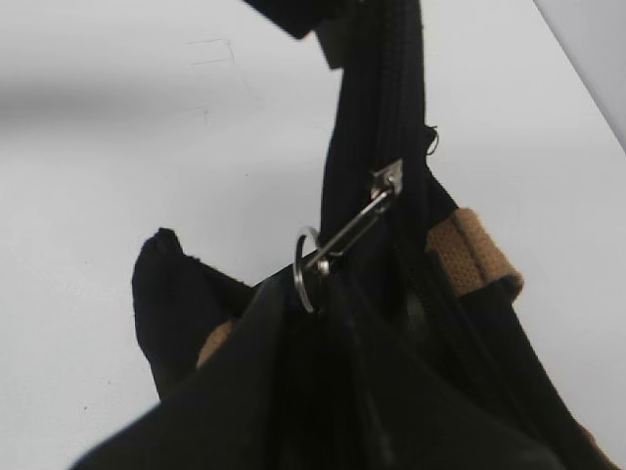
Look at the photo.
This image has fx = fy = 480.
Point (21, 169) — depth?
Roughly 36.9 cm.
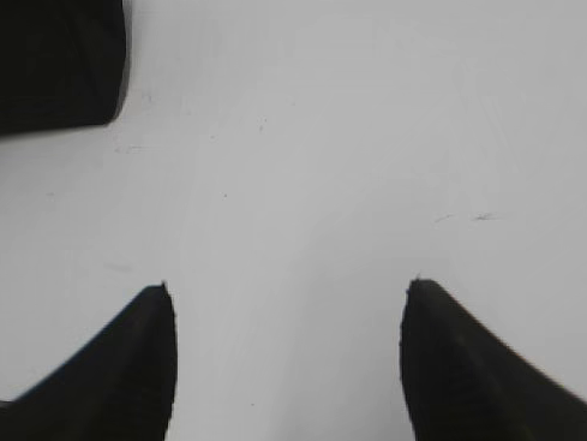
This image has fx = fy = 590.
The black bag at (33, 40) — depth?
Roughly 38.2 cm.
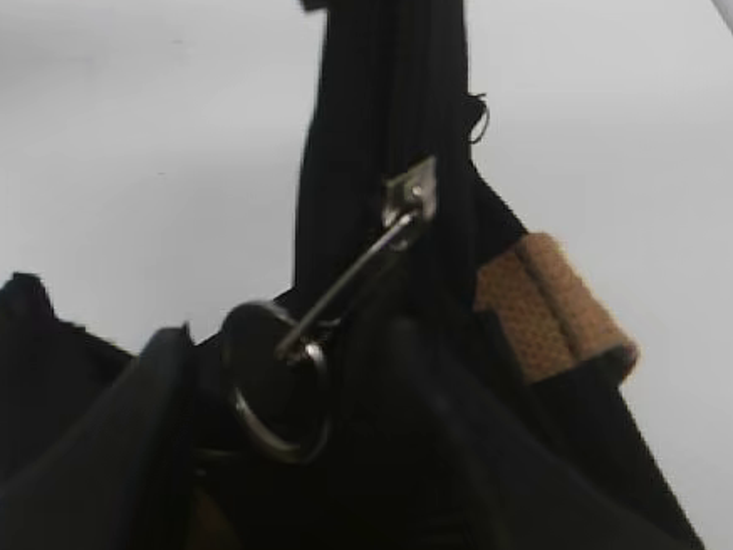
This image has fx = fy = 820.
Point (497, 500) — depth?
Roughly 7.9 cm.
